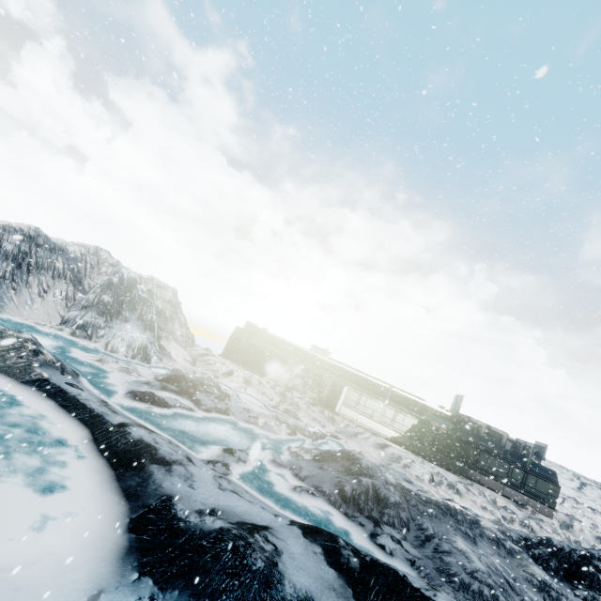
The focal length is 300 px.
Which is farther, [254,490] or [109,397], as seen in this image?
[109,397]

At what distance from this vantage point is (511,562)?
1223 centimetres

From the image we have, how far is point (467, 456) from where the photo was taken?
84.9 feet

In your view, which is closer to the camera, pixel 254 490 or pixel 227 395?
pixel 254 490

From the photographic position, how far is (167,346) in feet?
85.4

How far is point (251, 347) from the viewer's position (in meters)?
33.3

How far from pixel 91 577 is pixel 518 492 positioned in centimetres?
3076

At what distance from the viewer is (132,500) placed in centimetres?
707

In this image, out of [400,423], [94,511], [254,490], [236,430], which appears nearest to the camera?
[94,511]

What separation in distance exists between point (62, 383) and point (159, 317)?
18.0 meters

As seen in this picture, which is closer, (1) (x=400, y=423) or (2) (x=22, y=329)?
(2) (x=22, y=329)

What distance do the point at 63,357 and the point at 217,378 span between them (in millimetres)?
12102

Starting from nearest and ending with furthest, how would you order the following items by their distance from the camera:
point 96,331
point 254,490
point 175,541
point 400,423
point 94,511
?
point 175,541 → point 94,511 → point 254,490 → point 96,331 → point 400,423

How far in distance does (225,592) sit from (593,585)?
56.2 ft

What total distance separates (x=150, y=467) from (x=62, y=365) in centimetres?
719

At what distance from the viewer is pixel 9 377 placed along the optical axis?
10.2 m

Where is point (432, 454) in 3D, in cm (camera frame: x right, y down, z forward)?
(1165, 1364, 2653)

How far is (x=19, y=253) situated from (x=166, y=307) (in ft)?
39.9

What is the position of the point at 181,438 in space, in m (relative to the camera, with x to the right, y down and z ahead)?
(-4.74, 5.49, 11.98)

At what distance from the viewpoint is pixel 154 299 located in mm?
29438

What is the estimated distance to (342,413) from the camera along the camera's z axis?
29.2 metres

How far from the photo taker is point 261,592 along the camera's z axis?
5480mm

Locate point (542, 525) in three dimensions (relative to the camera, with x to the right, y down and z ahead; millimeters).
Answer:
(17049, 15858, 21188)
